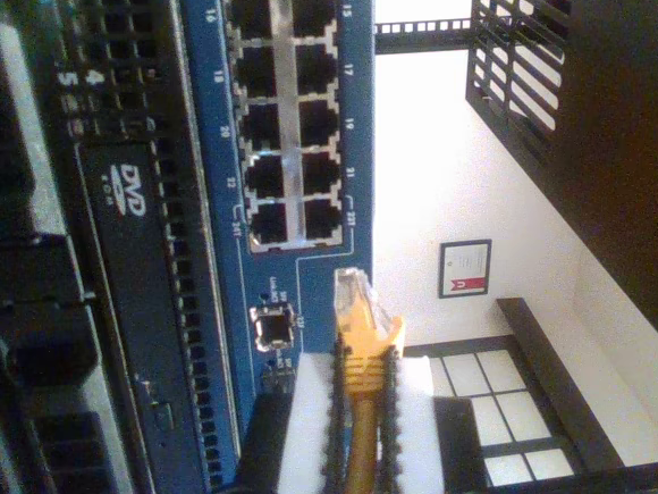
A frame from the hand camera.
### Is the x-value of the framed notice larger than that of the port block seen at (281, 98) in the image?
yes

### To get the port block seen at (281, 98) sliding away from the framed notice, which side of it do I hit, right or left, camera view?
right

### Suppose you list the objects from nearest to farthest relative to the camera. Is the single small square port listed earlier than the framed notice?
yes

